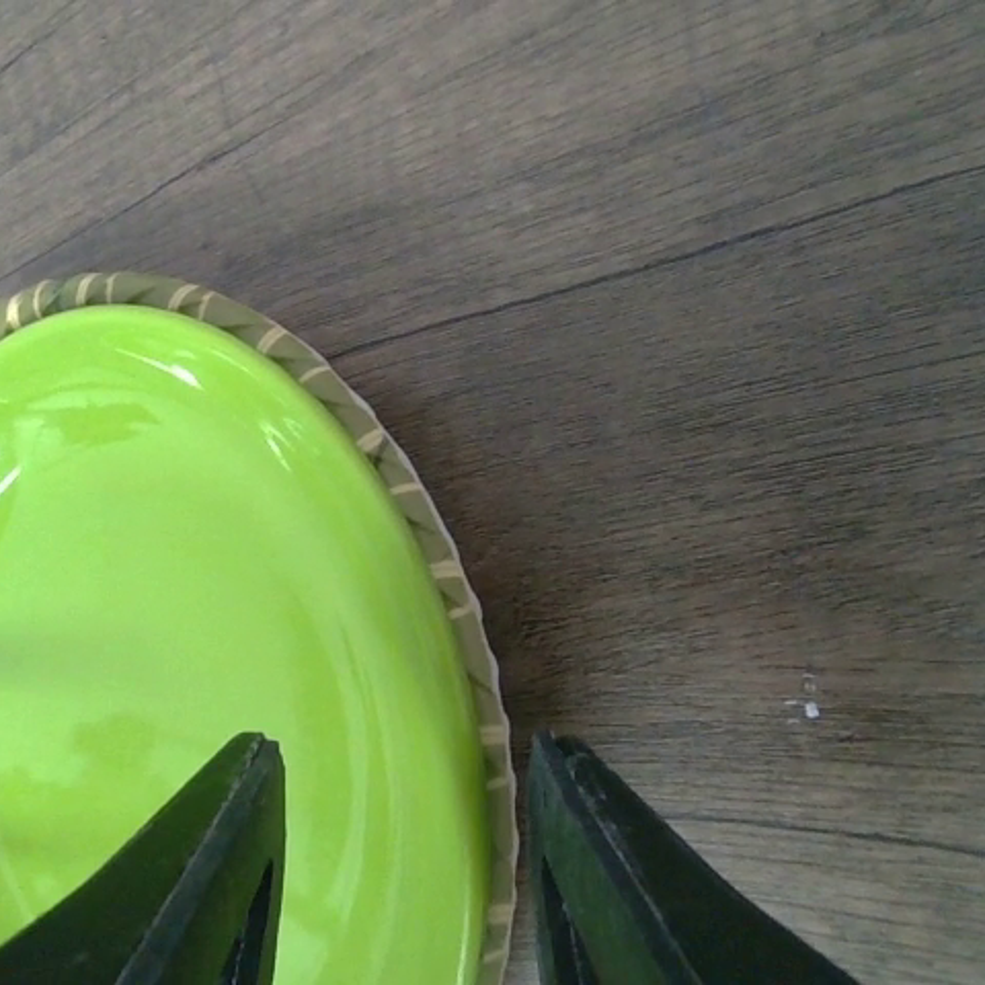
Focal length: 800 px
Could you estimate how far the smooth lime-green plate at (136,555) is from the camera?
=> Somewhere near 15.2 centimetres.
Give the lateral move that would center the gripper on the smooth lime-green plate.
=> 5.1 centimetres to the left or so.
